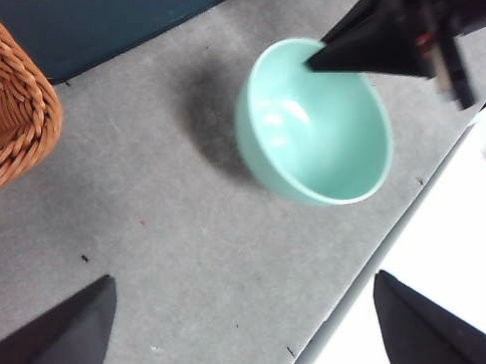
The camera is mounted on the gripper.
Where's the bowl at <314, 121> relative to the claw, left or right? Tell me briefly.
Right, I think.
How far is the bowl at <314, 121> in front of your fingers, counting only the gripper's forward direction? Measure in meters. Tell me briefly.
Looks like 0.258 m.
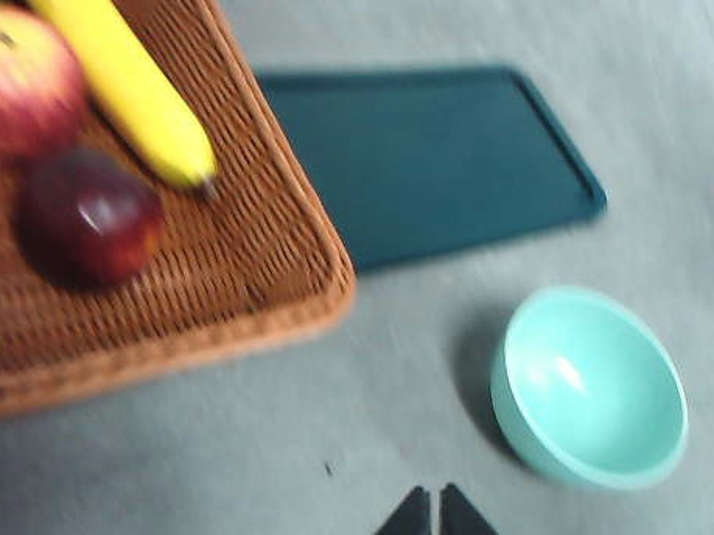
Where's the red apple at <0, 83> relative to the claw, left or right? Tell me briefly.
Left, I think.
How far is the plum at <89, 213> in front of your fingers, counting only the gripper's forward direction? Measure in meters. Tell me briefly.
Looks like 0.198 m.
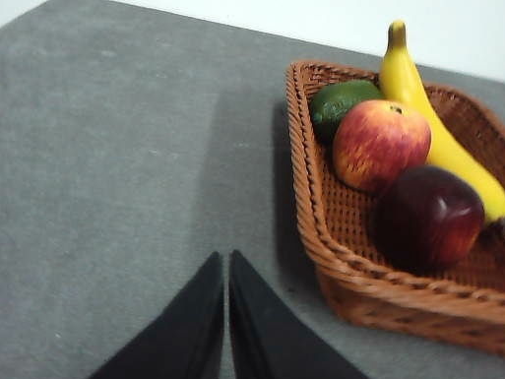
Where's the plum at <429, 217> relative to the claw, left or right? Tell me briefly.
Right, I think.
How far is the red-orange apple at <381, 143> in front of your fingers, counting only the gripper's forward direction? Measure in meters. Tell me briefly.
Looks like 0.202 m.
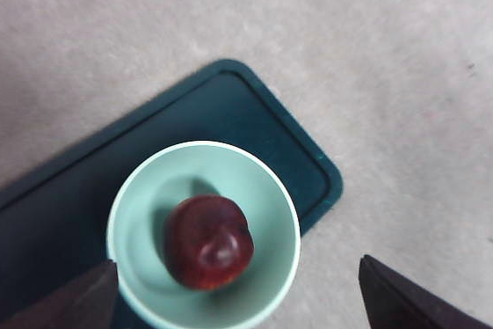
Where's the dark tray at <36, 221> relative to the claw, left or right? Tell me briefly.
Left, I think.
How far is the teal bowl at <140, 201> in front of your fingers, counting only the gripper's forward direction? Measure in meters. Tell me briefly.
Looks like 0.144 m.
